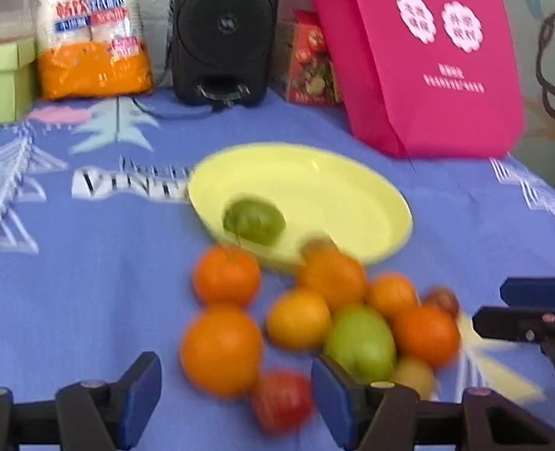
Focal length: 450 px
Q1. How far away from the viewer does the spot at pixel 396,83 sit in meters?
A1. 0.498

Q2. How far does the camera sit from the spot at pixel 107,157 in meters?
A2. 0.406

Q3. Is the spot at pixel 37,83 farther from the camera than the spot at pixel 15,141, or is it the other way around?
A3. spot at pixel 37,83

